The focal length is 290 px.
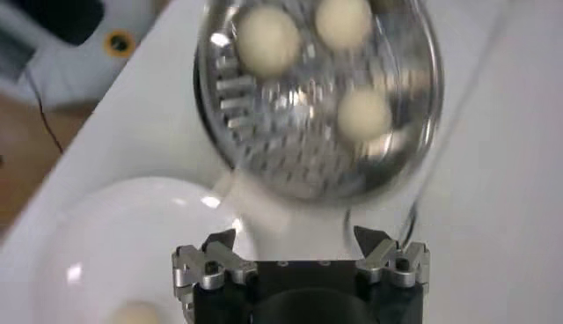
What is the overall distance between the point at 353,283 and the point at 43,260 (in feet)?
1.496

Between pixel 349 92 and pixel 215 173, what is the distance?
249mm

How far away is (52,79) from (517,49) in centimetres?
124.7

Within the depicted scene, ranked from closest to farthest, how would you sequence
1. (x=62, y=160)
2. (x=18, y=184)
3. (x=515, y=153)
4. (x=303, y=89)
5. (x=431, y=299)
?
1. (x=303, y=89)
2. (x=62, y=160)
3. (x=431, y=299)
4. (x=515, y=153)
5. (x=18, y=184)

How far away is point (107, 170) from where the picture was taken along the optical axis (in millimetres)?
432

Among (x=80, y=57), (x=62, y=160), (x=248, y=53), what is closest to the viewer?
(x=248, y=53)

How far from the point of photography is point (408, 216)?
0.605 metres

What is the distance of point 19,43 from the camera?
81.1 cm

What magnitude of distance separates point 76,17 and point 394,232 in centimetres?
101.7

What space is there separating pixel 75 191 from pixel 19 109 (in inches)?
33.97

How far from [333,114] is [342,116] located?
0.017 m

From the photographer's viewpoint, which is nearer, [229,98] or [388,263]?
[388,263]

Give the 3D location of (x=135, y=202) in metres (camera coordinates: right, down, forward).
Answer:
(-0.222, 0.053, 0.434)

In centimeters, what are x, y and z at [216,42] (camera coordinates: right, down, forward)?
(-7.8, -14.5, 33.5)

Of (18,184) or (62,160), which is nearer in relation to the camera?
(62,160)

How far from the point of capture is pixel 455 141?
636 millimetres

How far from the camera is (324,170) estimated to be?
1.267 ft

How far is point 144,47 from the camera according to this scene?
1.471 feet

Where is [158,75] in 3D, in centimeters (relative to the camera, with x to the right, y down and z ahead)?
(-19.7, -14.5, 45.4)

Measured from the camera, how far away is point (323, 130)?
384 millimetres

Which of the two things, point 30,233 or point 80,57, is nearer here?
point 30,233

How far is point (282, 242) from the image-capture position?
0.522m

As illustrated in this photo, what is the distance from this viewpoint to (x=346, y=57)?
39.1 centimetres
